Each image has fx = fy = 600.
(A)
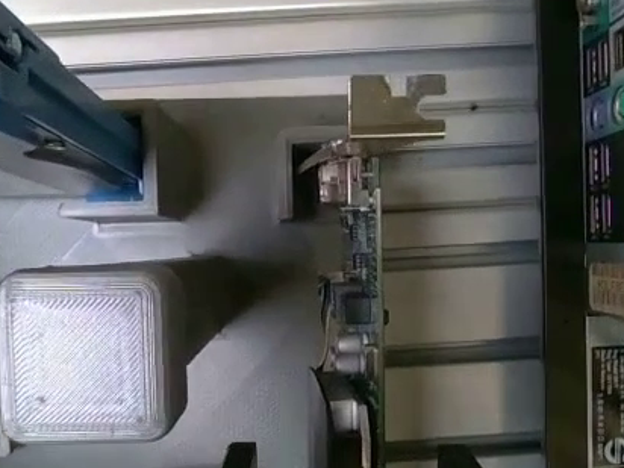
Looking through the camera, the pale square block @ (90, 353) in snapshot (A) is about 9.3 centimeters away.
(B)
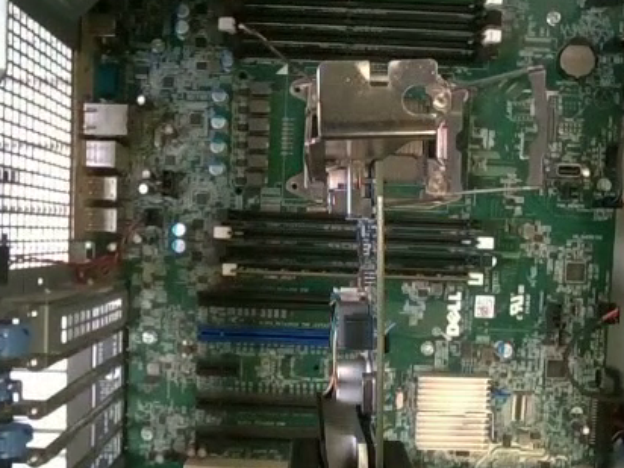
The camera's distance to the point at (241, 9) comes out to 34.0 centimeters.
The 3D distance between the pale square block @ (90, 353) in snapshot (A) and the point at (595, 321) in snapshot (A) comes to 19.4 centimeters.
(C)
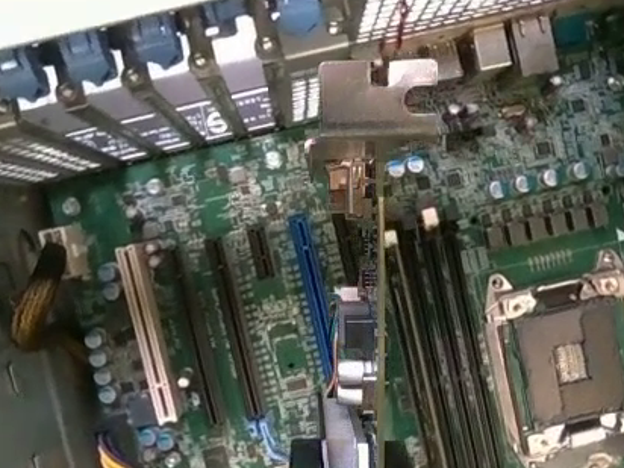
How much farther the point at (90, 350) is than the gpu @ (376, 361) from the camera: 14.0 centimeters.
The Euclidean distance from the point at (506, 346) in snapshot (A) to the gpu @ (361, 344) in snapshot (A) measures 10.1 centimeters.
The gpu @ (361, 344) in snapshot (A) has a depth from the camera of 16.4 centimeters.
